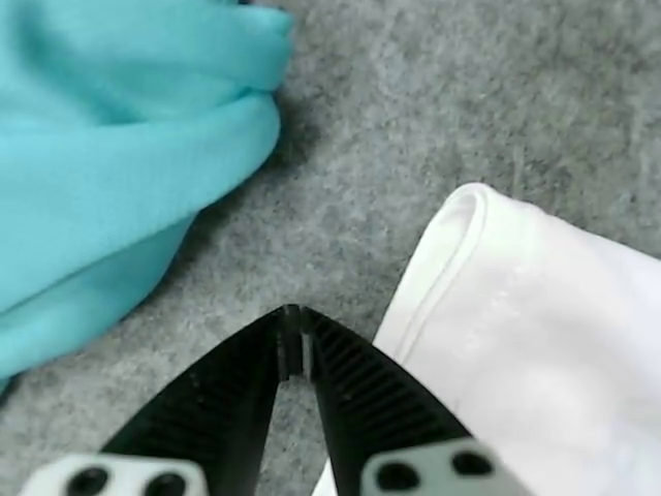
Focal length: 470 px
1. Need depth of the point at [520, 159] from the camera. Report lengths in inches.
5.0
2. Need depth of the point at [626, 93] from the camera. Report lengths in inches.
4.9
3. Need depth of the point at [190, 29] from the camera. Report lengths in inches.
3.0
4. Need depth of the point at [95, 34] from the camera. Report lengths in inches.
3.0
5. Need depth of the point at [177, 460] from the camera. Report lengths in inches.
3.0
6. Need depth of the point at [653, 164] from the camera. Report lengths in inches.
5.0
